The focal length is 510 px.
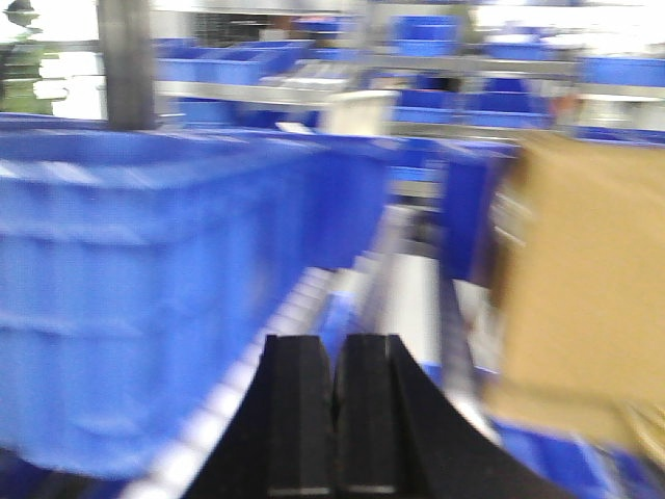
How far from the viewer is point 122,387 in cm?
26.6

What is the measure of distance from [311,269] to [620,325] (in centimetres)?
41.4

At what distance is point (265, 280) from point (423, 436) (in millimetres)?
389

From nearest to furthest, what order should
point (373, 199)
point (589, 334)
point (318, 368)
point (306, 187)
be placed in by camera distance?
point (318, 368)
point (589, 334)
point (306, 187)
point (373, 199)

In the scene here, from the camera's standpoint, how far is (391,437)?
0.085 metres

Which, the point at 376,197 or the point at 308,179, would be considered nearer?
the point at 308,179

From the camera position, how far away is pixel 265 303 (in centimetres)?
46.8

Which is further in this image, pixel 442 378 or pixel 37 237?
pixel 442 378

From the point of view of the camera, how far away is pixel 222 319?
1.185 feet

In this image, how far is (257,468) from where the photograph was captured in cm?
7.6

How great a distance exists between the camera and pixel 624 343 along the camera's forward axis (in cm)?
31.4

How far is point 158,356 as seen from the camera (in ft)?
0.919

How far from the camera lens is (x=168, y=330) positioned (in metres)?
0.286

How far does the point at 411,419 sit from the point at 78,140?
67.6cm

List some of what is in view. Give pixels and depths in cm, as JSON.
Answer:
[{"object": "cardboard box", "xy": [582, 282], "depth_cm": 31.4}, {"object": "blue bin", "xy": [136, 292], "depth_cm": 25.9}]

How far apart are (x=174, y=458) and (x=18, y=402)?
9.0 centimetres

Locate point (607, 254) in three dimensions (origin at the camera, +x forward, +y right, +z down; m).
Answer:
(0.307, 0.163, 0.012)

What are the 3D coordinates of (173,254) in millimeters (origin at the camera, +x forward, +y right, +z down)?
(277, -85, 11)
